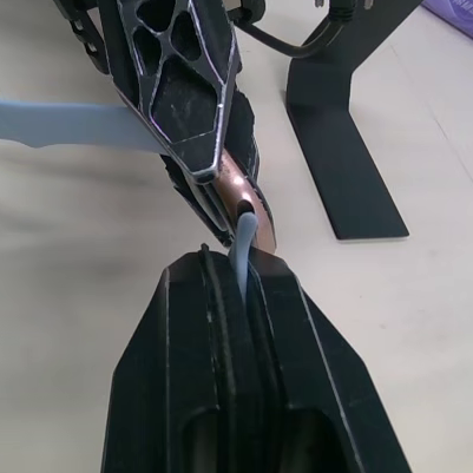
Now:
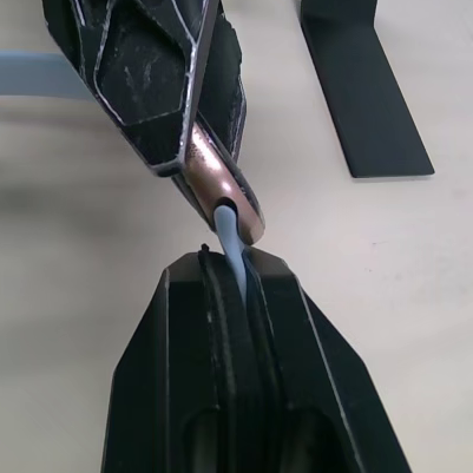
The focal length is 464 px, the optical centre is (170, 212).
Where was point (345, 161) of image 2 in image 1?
[330, 225]
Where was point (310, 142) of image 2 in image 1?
[300, 208]
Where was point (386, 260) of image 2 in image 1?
[370, 310]
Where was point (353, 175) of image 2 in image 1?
[338, 237]
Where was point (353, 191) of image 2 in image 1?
[338, 251]
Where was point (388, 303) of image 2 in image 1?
[374, 348]
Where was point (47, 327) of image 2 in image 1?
[85, 360]
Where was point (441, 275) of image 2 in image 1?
[420, 325]
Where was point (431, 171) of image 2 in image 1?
[406, 234]
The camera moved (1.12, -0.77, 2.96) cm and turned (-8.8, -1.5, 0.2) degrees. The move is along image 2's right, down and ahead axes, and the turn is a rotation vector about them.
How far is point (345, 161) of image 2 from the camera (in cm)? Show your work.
Match in image 1: (330, 225)
Lens distortion: small
Corrected for the turn = (330, 225) rotated by (8.8, 1.5, -0.2) degrees = (345, 153)
Disparity in y = 153 - 161 = -8 px, too small to triangulate
Estimated depth: about 21.4 cm
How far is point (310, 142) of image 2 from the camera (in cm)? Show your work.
Match in image 1: (300, 208)
Lens distortion: small
Corrected for the turn = (300, 208) rotated by (8.8, 1.5, -0.2) degrees = (315, 135)
Disparity in y = 135 - 142 = -7 px, too small to triangulate
Estimated depth: about 21.0 cm
